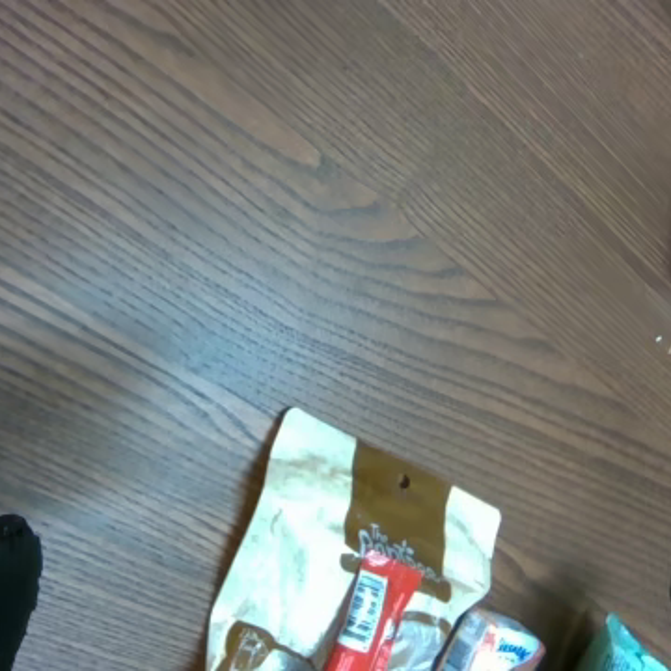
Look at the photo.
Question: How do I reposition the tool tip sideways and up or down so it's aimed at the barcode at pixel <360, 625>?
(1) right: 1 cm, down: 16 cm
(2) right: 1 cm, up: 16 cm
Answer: 1

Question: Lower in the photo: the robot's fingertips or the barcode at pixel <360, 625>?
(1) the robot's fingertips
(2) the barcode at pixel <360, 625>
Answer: 2

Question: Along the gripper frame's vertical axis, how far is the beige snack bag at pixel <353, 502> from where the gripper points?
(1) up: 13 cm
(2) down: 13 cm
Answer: 2

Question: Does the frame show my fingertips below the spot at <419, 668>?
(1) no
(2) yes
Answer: 1

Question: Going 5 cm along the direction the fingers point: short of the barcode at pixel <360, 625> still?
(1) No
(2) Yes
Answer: 2

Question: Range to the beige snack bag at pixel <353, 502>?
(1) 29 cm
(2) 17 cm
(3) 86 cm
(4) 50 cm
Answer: 1

